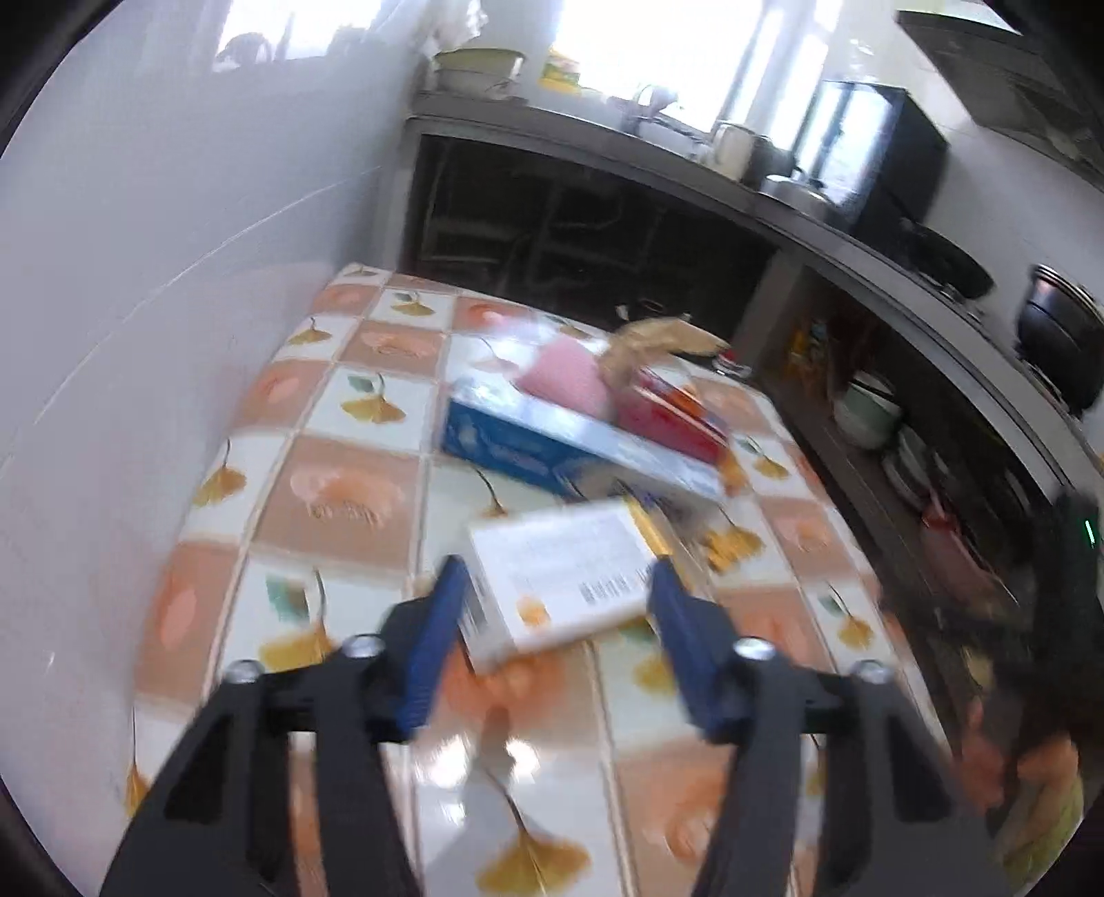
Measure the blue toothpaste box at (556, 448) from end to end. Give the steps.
Physical size ≈ 18.9 cm
Endpoints: (448, 407), (715, 508)
Size in pixels = √((715 - 448)² + (508 - 407)²) = 285 px
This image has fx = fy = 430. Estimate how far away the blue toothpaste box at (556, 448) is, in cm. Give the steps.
Depth = focal length · physical size / size in pixels = 430 · 18.9 / 285 = 28.5 cm
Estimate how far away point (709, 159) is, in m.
1.166
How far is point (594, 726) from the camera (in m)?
0.181
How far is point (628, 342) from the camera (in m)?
0.339
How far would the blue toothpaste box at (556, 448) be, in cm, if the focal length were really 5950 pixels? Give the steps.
Depth = focal length · physical size / size in pixels = 5950 · 18.9 / 285 = 394.6 cm
